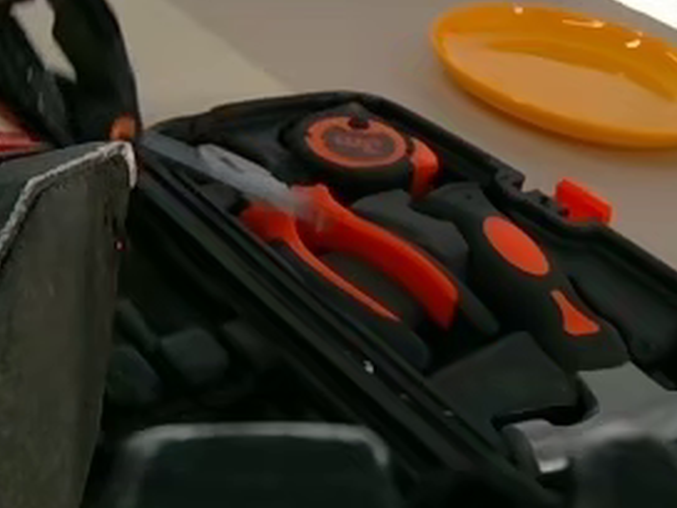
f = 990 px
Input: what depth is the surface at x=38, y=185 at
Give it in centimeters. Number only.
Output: 8.0
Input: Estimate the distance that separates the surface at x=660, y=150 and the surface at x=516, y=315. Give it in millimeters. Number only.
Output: 253
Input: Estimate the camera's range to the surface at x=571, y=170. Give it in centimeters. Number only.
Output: 51.2
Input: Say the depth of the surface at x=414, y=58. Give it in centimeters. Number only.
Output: 60.8
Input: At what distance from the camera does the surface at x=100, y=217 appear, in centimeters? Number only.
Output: 9.5
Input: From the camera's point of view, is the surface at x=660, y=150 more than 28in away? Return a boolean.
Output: False
